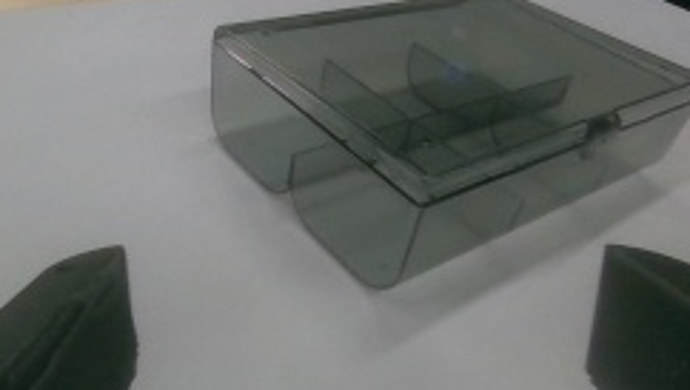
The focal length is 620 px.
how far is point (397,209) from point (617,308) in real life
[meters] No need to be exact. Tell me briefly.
The Euclidean distance from point (617,308) to point (397,209) measures 0.11 meters.
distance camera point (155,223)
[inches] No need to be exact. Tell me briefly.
Point (155,223) appears at a camera distance of 9 inches.
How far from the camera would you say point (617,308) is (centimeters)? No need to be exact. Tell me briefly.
The depth of point (617,308) is 9 centimeters.
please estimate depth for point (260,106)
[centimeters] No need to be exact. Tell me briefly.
The z-distance from the camera to point (260,106) is 24 centimeters.
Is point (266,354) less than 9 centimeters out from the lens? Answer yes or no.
No
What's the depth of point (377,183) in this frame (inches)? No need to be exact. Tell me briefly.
Relative to the camera, point (377,183) sits at a depth of 8 inches.
